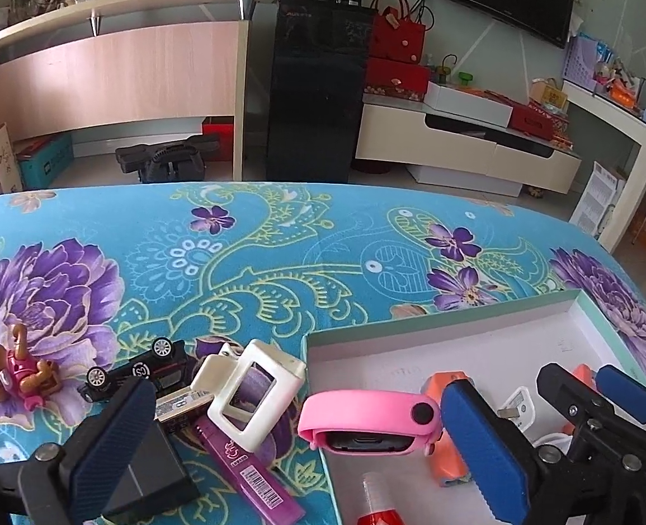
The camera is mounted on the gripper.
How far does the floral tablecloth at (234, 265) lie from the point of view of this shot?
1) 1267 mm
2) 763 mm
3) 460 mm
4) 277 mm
4) 277 mm

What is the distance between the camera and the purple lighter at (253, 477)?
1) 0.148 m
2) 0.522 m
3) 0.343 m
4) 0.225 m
1) 0.148 m

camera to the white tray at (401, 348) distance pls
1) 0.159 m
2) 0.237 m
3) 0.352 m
2) 0.237 m

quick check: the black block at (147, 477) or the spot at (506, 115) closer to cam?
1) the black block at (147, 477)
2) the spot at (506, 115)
1) the black block at (147, 477)

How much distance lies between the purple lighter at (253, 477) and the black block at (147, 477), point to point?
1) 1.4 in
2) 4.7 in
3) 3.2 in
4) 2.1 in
4) 2.1 in

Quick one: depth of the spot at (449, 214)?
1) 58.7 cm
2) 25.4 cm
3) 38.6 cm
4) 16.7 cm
3) 38.6 cm

